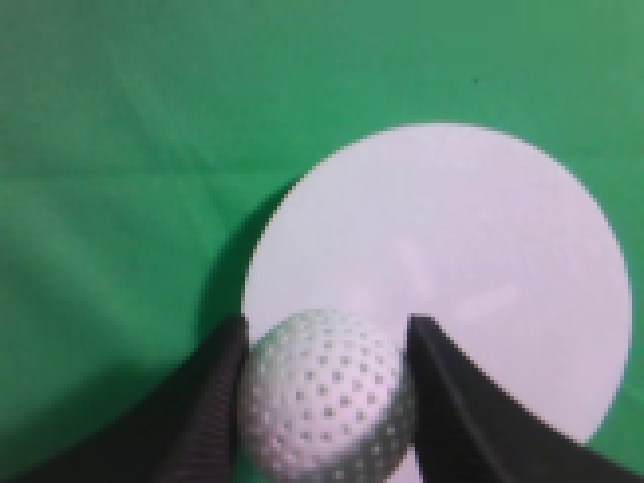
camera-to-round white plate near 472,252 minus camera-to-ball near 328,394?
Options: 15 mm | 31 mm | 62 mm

62 mm

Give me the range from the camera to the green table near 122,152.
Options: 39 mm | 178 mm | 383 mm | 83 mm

178 mm

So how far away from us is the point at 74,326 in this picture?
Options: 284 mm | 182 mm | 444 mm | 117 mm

182 mm

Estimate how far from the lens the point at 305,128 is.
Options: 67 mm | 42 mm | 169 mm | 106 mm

169 mm

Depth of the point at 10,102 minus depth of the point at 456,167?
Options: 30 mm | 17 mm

30 mm

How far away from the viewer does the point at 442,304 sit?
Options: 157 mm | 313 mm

157 mm

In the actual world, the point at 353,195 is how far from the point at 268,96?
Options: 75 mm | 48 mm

48 mm

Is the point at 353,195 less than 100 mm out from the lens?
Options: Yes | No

No

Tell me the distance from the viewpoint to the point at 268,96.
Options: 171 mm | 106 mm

171 mm

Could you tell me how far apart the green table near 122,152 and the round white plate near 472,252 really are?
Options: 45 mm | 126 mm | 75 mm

126 mm

